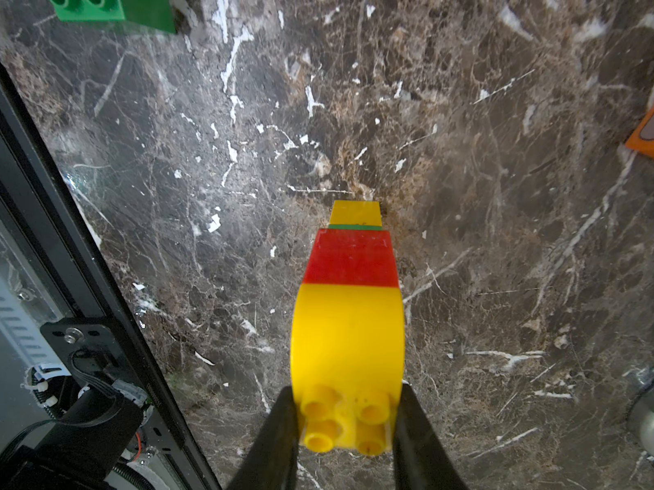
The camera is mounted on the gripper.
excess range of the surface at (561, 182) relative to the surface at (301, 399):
0.088 meters
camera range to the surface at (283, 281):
0.233 meters
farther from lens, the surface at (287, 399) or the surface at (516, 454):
the surface at (516, 454)
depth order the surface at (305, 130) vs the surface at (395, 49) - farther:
the surface at (305, 130)
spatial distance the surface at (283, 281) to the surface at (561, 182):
0.213 meters
